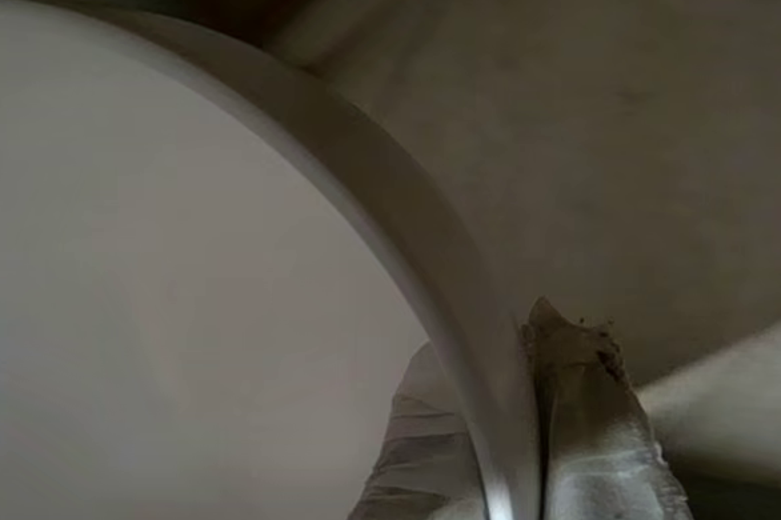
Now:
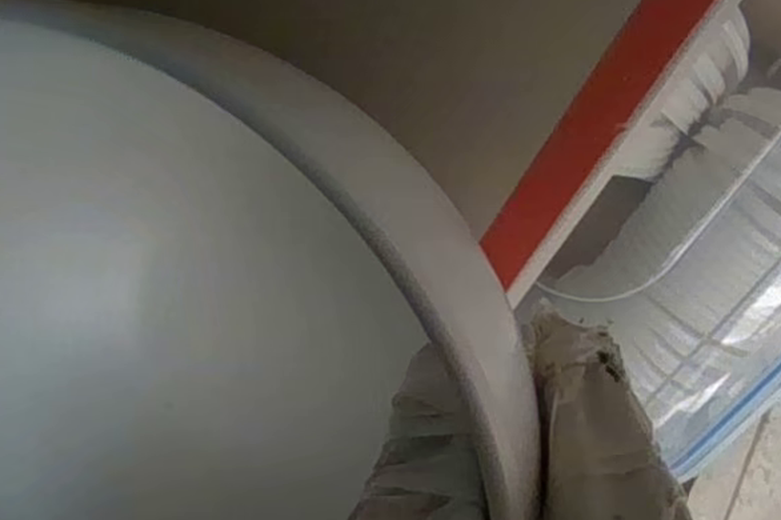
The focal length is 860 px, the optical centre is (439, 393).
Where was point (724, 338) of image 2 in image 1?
out of view
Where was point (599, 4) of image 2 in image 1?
out of view
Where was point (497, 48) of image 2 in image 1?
out of view
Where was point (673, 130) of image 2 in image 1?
out of view
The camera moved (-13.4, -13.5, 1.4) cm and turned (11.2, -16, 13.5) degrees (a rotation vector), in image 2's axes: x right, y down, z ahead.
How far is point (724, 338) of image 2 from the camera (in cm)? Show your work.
Same point in image 1: out of view, so can't triangulate
Depth ≈ 34.2 cm
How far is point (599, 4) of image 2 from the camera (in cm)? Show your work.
Same point in image 1: out of view, so can't triangulate
Depth ≈ 13.7 cm
